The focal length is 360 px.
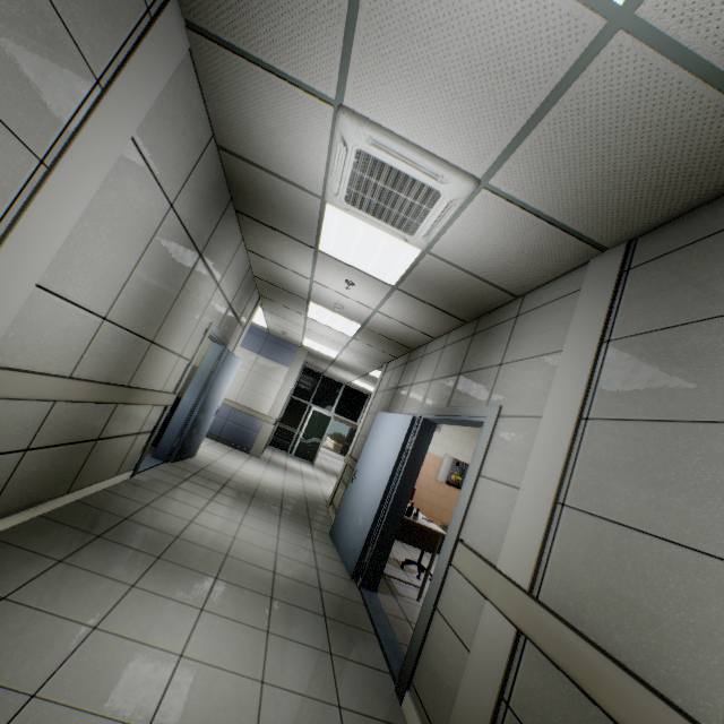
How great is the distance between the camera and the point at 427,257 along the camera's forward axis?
11.1 feet

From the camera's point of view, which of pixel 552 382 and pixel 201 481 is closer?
pixel 552 382

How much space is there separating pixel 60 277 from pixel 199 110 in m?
1.56

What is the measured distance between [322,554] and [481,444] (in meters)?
2.92

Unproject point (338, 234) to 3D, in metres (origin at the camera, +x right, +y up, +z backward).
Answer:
(-0.23, 1.27, -3.62)

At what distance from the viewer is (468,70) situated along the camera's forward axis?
5.62ft

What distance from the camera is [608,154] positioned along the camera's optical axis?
5.97 feet

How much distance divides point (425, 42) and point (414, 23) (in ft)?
0.29

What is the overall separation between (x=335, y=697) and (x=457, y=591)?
1.00m

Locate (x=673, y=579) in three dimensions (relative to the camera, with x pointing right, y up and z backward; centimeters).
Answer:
(113, -79, -132)

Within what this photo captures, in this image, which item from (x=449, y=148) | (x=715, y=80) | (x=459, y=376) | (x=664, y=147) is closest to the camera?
(x=715, y=80)

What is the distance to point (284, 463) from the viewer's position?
10992 millimetres

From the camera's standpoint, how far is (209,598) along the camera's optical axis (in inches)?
108

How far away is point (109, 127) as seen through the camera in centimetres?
189

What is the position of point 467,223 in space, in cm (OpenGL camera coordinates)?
(79, 104, -271)

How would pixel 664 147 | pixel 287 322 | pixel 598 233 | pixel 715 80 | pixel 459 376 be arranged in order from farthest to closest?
pixel 287 322
pixel 459 376
pixel 598 233
pixel 664 147
pixel 715 80

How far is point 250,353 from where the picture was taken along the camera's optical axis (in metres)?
10.3

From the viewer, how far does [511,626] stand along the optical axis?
186 centimetres

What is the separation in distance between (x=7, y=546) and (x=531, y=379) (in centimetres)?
375

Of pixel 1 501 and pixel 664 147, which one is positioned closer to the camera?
pixel 664 147

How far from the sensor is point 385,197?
8.92 feet

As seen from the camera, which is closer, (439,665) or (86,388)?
(439,665)

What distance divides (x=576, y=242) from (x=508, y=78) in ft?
3.98
